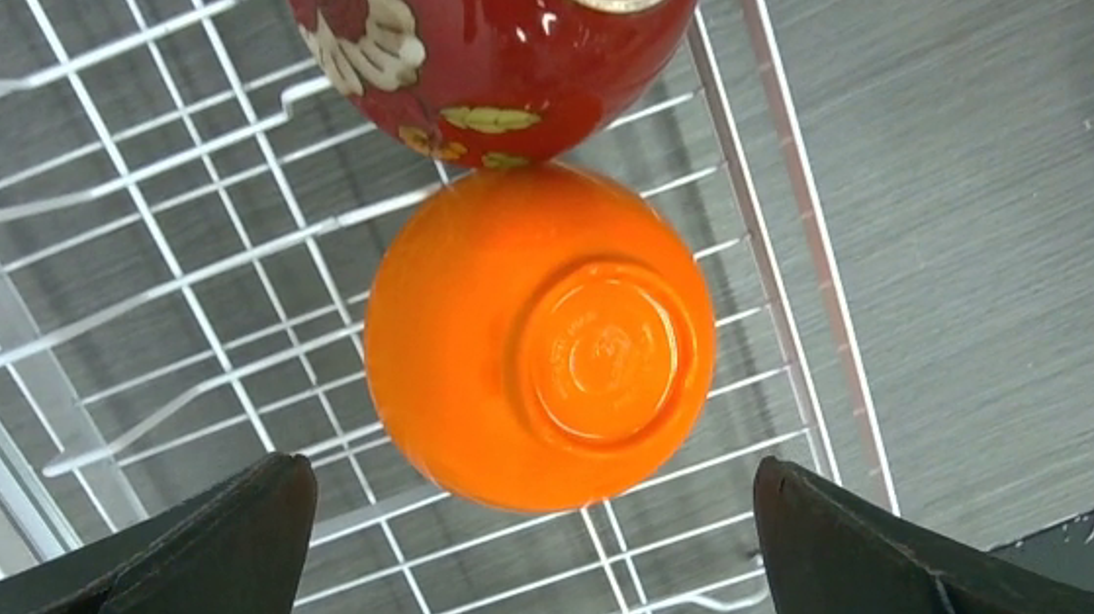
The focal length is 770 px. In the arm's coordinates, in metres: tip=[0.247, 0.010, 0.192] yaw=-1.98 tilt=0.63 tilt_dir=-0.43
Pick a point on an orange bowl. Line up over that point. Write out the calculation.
Orange bowl: at (541, 313)
Going straight down, the gripper lands at: (530, 390)
Offset right in the image ≈ 0.003 m
Offset up in the image ≈ 0.021 m
Image right, in the arm's axes = (cos(yaw), sin(yaw)) = (cos(-1.98), sin(-1.98)) = (-0.398, -0.917)
Image up, in the arm's axes = (-sin(yaw), cos(yaw)) = (0.917, -0.398)
Move = offset right × image right + offset up × image up = 0.003 × (-0.398, -0.917) + 0.021 × (0.917, -0.398) = (0.018, -0.011) m
Target = tip + move = (0.247, 0.010) + (0.018, -0.011) = (0.265, -0.001) m
Distance to move = √(0.018² + (-0.011)²) = 0.021 m
Lined up before the move (within 0.02 m)? 0.021 ≥ 0.02, so no
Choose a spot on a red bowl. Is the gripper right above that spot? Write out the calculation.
Red bowl: at (490, 30)
Going straight down, the gripper lands at: (530, 390)
Offset right in the image ≈ -0.009 m
Offset up in the image ≈ 0.088 m
Image right, in the arm's axes = (cos(yaw), sin(yaw)) = (cos(-1.98), sin(-1.98)) = (-0.398, -0.917)
Image up, in the arm's axes = (-sin(yaw), cos(yaw)) = (0.917, -0.398)
Move = offset right × image right + offset up × image up = -0.009 × (-0.398, -0.917) + 0.088 × (0.917, -0.398) = (0.084, -0.027) m
Target = tip + move = (0.247, 0.010) + (0.084, -0.027) = (0.331, -0.017) m
Distance to move = √(0.084² + (-0.027)²) = 0.088 m
Lined up (within 0.02 m)? 0.088 ≥ 0.02, so no
